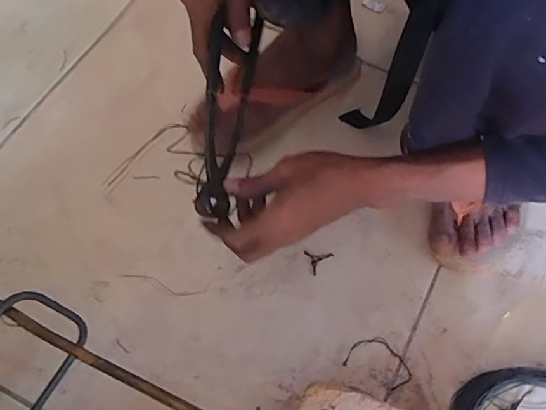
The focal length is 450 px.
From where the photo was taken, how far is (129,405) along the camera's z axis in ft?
1.339

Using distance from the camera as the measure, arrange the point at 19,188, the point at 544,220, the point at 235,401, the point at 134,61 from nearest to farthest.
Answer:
the point at 235,401 < the point at 544,220 < the point at 19,188 < the point at 134,61

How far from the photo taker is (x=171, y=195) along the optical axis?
0.503 metres

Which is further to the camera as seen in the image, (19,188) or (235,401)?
(19,188)

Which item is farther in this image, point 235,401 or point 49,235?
point 49,235

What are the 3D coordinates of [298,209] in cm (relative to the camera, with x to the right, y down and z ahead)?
(2.1, 0.4, 35.5)

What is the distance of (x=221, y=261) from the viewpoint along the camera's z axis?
463 mm

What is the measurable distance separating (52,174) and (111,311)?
17.6 centimetres

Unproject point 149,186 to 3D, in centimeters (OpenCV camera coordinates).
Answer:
(-13.3, -1.8, 51.5)

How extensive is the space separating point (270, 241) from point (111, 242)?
0.673ft

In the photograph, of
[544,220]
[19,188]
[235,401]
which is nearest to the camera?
[235,401]

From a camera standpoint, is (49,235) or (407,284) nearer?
(407,284)

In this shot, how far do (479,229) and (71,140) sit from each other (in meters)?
0.457

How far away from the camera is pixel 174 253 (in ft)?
1.555

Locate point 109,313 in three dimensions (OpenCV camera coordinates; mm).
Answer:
(-157, 106, 448)

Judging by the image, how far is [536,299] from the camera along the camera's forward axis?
0.408m

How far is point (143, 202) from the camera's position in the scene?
50.6 centimetres

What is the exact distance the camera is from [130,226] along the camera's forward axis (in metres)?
0.493

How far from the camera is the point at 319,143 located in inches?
21.63

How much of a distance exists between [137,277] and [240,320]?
0.116 m

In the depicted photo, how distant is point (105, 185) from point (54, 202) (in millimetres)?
54

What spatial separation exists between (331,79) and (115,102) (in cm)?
25.9

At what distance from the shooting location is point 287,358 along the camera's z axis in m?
0.414
